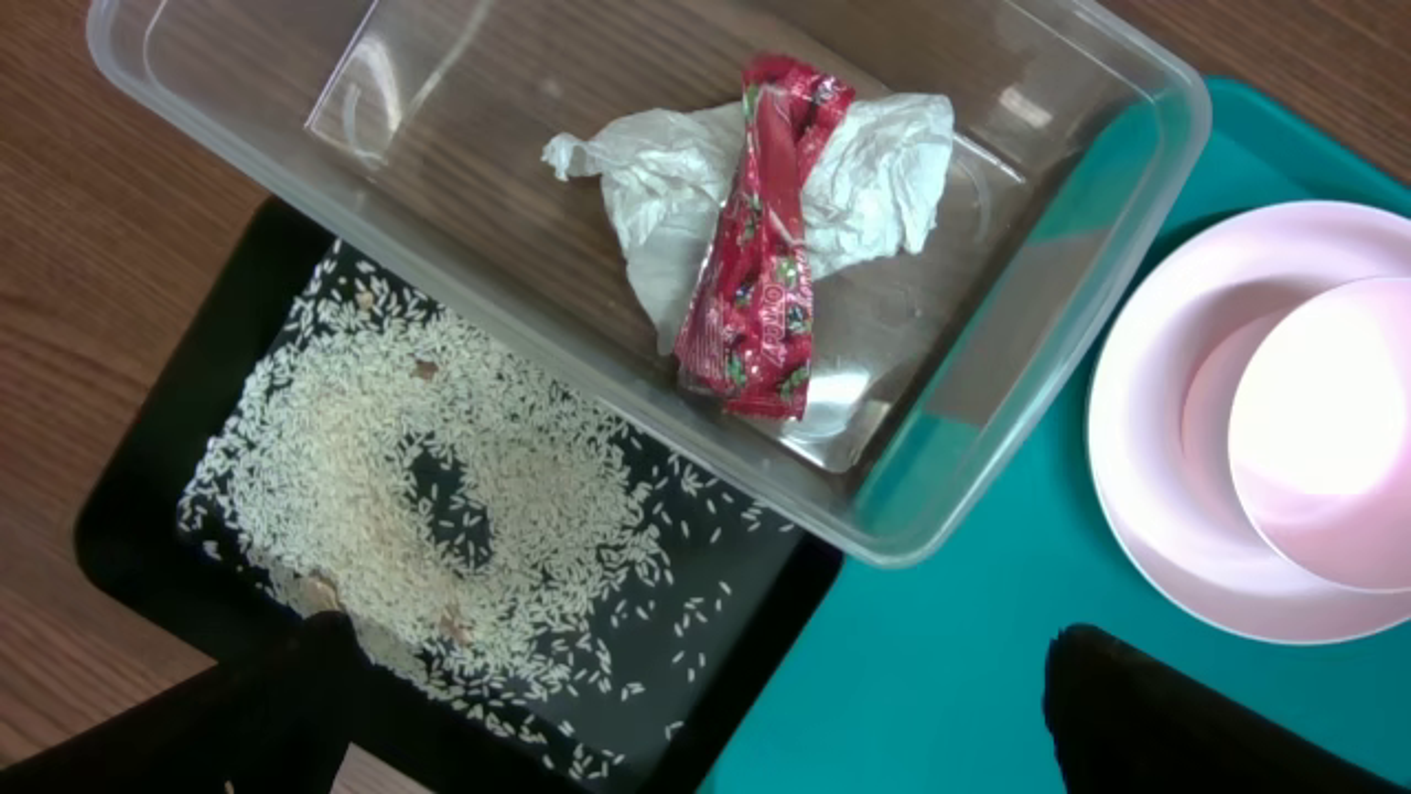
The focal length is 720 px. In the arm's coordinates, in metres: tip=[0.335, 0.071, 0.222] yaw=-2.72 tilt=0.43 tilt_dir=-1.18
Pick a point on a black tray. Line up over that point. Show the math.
Black tray: pixel (148, 570)
Going straight down, the gripper lands at: (698, 463)
Error right in the image ~ -0.239 m
Error up in the image ~ -0.049 m
Image right, in the arm's axes = (cos(yaw), sin(yaw)) = (cos(-2.72), sin(-2.72)) = (-0.912, -0.409)
Image up, in the arm's axes = (-sin(yaw), cos(yaw)) = (0.409, -0.912)
Move = error right * image right + error up * image up = -0.239 * (-0.912, -0.409) + (-0.049) * (0.409, -0.912) = (0.198, 0.142) m
Target = tip + move = (0.335, 0.071) + (0.198, 0.142) = (0.533, 0.213) m
Length of the move = sqrt(0.198**2 + 0.142**2) = 0.244 m
Lined up before moving (within 0.02 m)? 0.244 >= 0.02, so no
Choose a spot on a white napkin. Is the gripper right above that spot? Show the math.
White napkin: pixel (664, 155)
Going straight down, the gripper lands at: (698, 463)
Error right in the image ~ -0.014 m
Error up in the image ~ 0.118 m
Image right, in the arm's axes = (cos(yaw), sin(yaw)) = (cos(-2.72), sin(-2.72)) = (-0.912, -0.409)
Image up, in the arm's axes = (-sin(yaw), cos(yaw)) = (0.409, -0.912)
Move = error right * image right + error up * image up = -0.014 * (-0.912, -0.409) + 0.118 * (0.409, -0.912) = (0.061, -0.102) m
Target = tip + move = (0.335, 0.071) + (0.061, -0.102) = (0.396, -0.031) m
Length of the move = sqrt(0.061**2 + (-0.102)**2) = 0.119 m
Lined up (within 0.02 m)? 0.119 >= 0.02, so no
